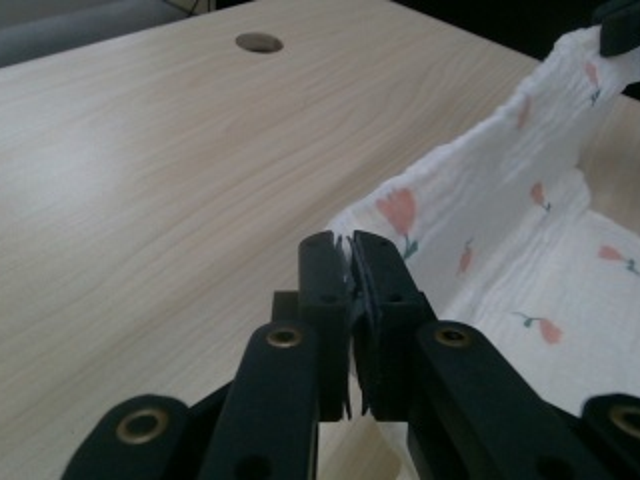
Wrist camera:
1. What's the distance from my viewpoint to the spot at pixel [1, 207]?
244 mm
2. Please compute the straight-line distance between the spot at pixel [441, 95] and the spot at pixel [13, 45].
1377 mm
3. If I'm looking through this camera, how far away is the spot at pixel [13, 45]?
1235 mm
4. Can you tell me whether the spot at pixel [367, 267] or the spot at pixel [441, 95] is closer to the camera?
The spot at pixel [367, 267]
5. Which is further into the scene, the spot at pixel [131, 231] or the spot at pixel [331, 71]?
The spot at pixel [331, 71]
6. How far from the camera would you say the spot at pixel [601, 33] is?
253 mm
7. Between the spot at pixel [601, 33] and the spot at pixel [331, 71], how far is it?
231 mm
